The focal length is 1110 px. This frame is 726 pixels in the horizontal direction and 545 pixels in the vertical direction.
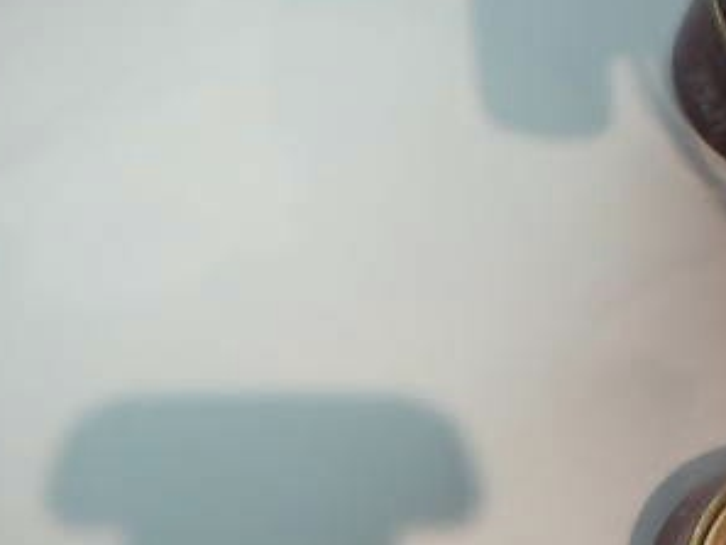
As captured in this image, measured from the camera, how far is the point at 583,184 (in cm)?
24.1

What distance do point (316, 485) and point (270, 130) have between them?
79mm

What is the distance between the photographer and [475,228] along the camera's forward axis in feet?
0.786

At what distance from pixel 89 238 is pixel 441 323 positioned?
0.262 ft

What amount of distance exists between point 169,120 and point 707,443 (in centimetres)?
13.4

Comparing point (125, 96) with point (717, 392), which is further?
point (125, 96)

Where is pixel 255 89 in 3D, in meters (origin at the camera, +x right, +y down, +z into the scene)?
(-0.024, -0.041, 0.250)

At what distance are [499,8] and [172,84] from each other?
0.245ft

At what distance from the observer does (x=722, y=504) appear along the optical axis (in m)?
0.190

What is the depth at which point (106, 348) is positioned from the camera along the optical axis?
0.237m

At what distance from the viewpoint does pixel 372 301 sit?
23.6cm

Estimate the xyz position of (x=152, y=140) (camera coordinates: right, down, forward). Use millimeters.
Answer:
(-47, -30, 249)

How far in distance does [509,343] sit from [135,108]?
9.9cm

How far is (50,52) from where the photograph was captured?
0.256m

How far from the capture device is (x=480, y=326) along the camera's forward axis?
234 millimetres

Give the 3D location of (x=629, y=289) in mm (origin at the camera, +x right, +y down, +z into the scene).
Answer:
(55, 4, 234)

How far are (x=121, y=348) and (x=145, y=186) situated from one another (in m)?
0.037

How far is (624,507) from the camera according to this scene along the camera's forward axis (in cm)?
22.3

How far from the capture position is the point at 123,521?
227 millimetres
